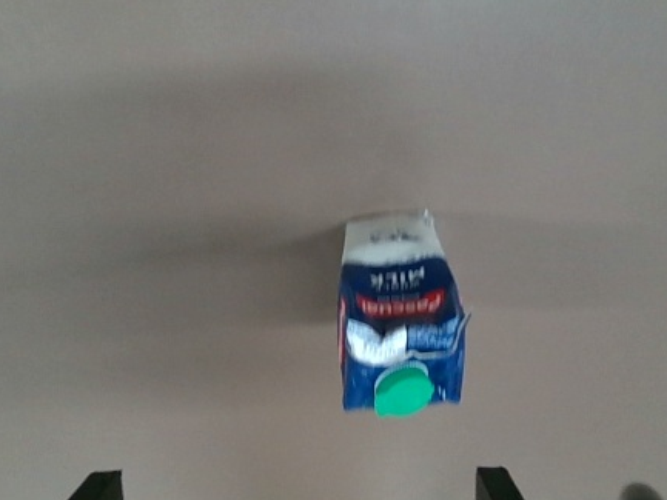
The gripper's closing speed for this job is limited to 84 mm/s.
Checking: how far is the milk seen at (401, 336) from the point at (188, 379)? Give it in millimeters. A rough figure will do. Leave out the unit. Answer: 316
What's the distance to the point at (649, 10) from the camera position? Give it in millimeters. A rough figure will do. Leave out the unit. Answer: 444
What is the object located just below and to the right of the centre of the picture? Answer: It is a small milk carton.
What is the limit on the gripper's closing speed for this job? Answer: The closing speed is limited to 84 mm/s.
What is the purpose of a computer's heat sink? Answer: A heat sink draws heat away from components such as the processor and disperses it into the surrounding air.
From the camera's viewpoint, is the point at (188, 379) closer in than the milk seen at (401, 336)? Answer: No.
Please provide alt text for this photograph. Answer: A blue and white milk carton with a green cap is seen on a plain, greyish-beige surface, with dark gripper tips at the lower edge.
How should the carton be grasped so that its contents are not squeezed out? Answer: It should be gripped gently across its opposite sides, with only enough force to hold it securely.
